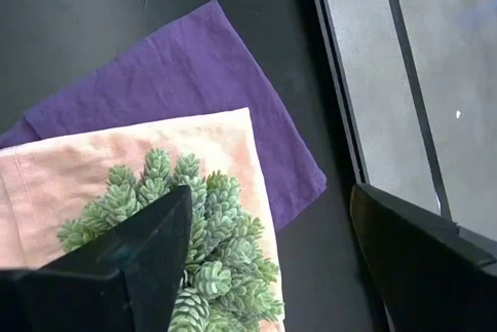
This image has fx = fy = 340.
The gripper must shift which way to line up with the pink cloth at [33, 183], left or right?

left

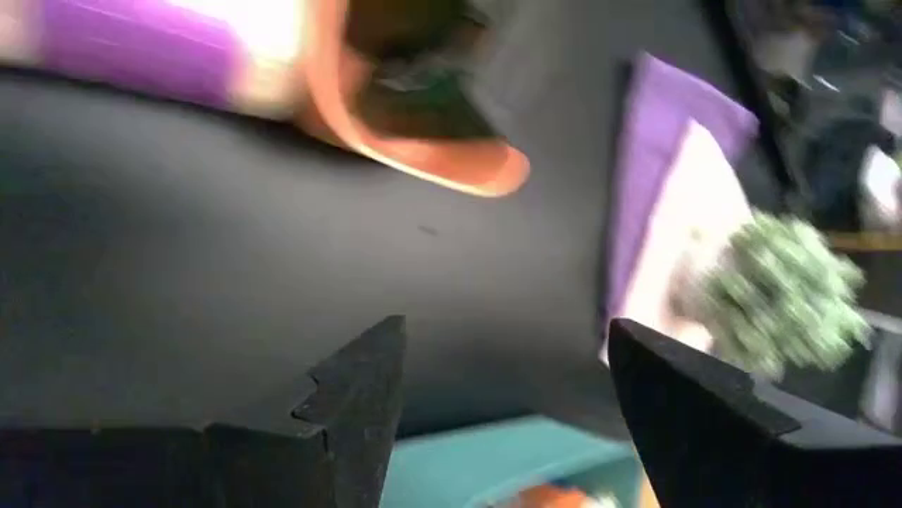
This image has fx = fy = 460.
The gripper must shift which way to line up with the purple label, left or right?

left

